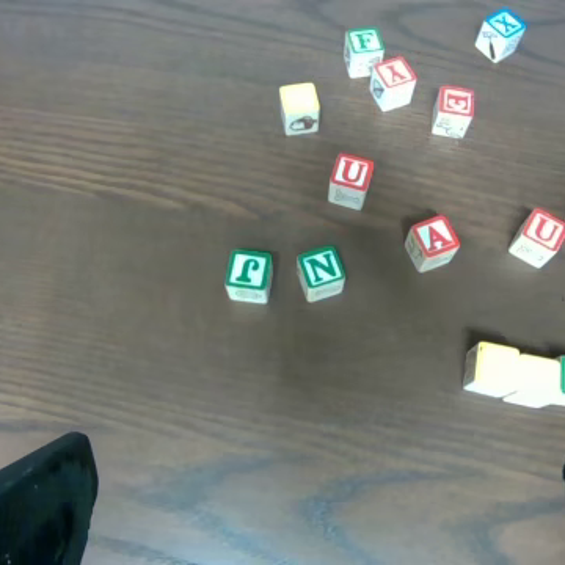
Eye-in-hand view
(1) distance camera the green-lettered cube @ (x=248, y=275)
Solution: 37.3 centimetres
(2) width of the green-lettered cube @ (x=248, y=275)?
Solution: 3.1 centimetres
